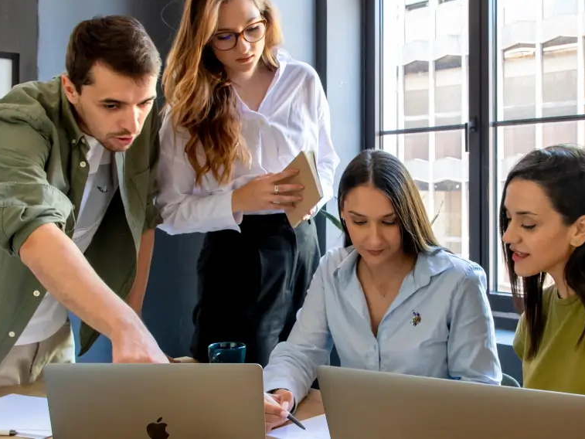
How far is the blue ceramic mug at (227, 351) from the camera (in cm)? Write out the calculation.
Edges: (208, 352), (246, 352)
Physical span ≈ 6.3 cm
Span in pixels = 246 - 208 = 38 px
Focal length ≈ 770 px
Distance = focal length × physical span / span in pixels = 770 × 6.3 / 38 = 127.7 cm
